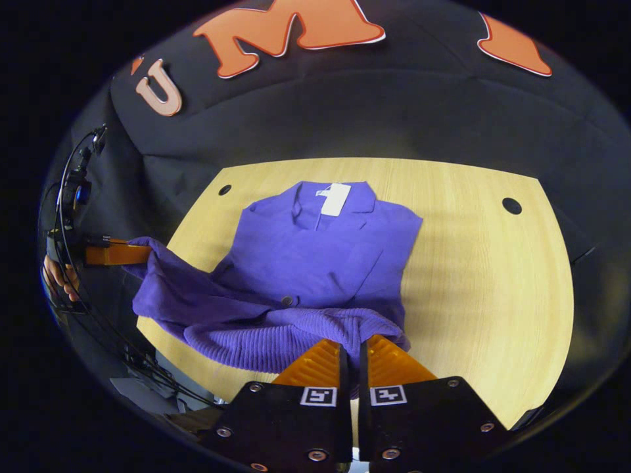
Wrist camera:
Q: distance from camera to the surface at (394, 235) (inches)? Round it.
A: 15 inches or so.
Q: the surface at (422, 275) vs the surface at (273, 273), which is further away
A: That's the surface at (273, 273).
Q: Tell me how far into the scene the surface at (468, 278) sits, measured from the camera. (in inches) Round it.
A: 11 inches.
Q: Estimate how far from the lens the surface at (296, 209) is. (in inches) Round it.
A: The camera is 19 inches from the surface at (296, 209).
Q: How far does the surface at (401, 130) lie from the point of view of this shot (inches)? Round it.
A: The camera is 16 inches from the surface at (401, 130).
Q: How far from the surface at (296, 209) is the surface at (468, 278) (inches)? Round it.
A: I get 16 inches.
